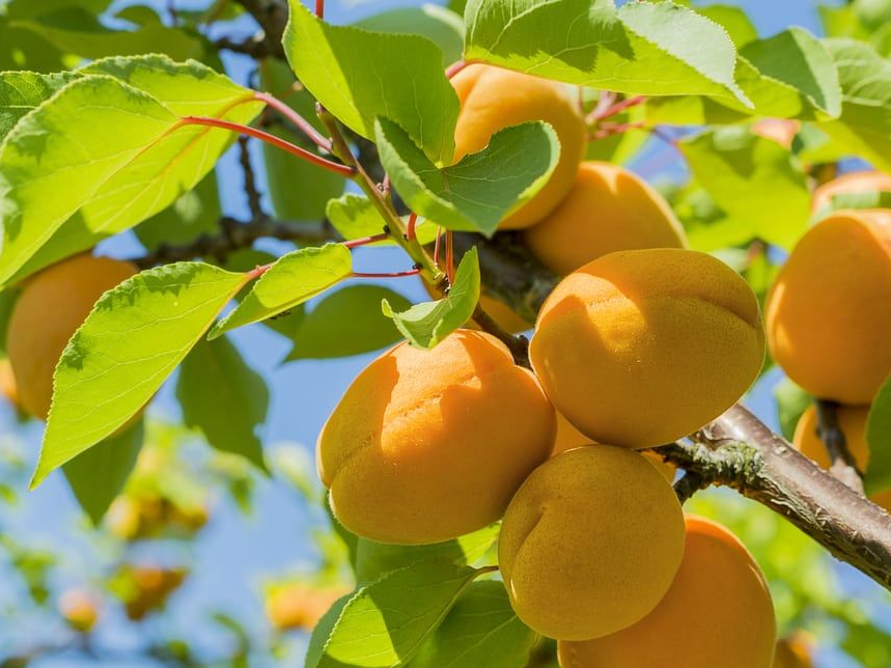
Prompt: 9 cm: is the apricot near (435, 441) wider than that? (Y/N)
Response: N

